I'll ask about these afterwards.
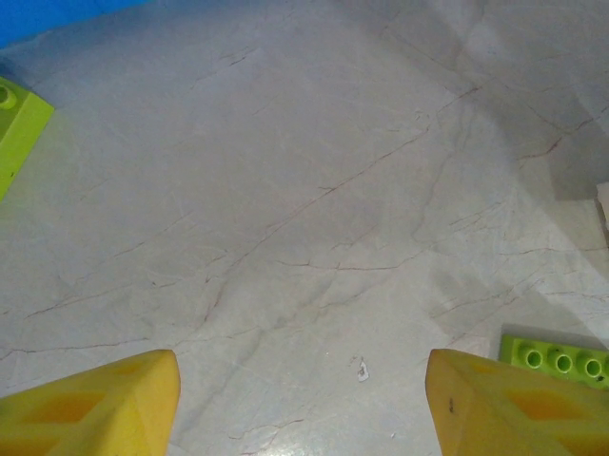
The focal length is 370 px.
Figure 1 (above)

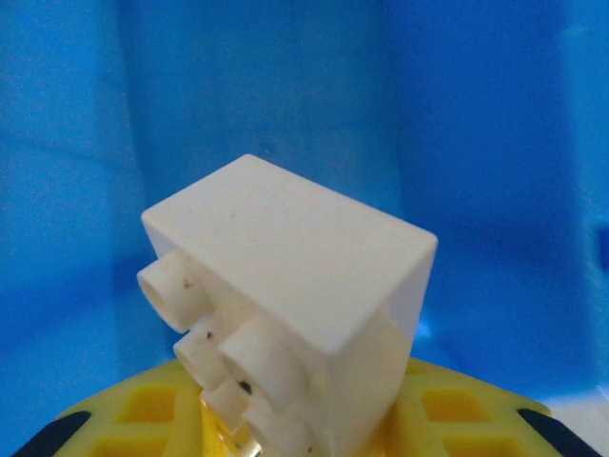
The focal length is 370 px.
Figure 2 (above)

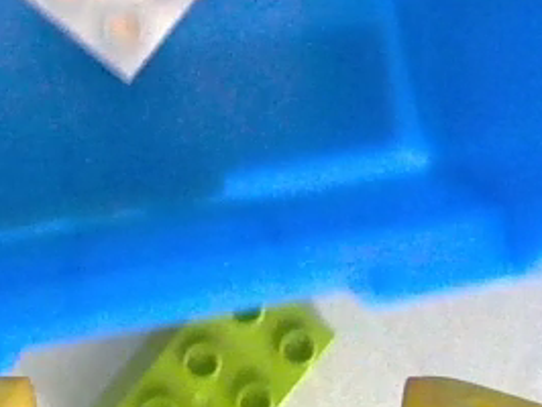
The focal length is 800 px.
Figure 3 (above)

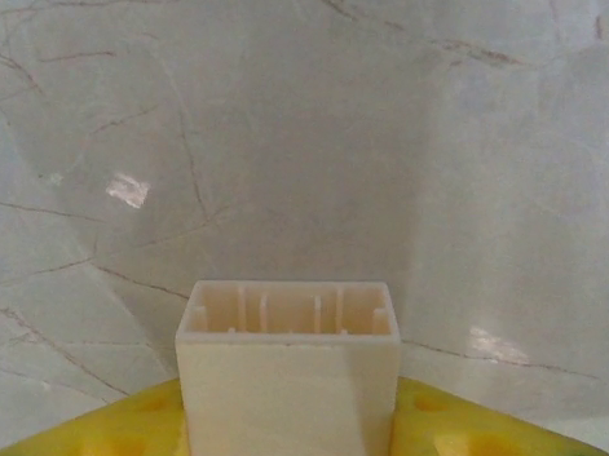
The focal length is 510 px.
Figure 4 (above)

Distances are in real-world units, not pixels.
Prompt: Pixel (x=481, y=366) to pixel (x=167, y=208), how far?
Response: about 61 mm

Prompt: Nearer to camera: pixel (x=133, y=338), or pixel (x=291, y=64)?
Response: pixel (x=291, y=64)

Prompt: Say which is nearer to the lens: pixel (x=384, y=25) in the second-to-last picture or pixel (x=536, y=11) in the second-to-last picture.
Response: pixel (x=536, y=11) in the second-to-last picture

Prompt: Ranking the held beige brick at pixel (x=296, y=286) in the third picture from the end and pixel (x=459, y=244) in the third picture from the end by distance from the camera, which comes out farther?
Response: pixel (x=459, y=244) in the third picture from the end

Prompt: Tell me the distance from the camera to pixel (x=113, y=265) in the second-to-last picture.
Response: about 158 mm

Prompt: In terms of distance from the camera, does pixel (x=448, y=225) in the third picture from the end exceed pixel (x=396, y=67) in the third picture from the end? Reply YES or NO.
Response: NO

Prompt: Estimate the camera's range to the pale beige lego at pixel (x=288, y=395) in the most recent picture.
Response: about 74 mm

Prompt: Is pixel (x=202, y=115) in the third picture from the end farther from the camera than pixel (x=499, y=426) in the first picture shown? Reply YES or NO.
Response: YES

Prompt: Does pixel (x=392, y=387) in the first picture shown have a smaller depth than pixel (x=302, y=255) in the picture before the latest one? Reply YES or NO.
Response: NO

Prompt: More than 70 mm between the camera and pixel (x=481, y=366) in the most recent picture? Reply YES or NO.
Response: YES

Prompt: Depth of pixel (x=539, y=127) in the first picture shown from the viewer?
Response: about 202 mm

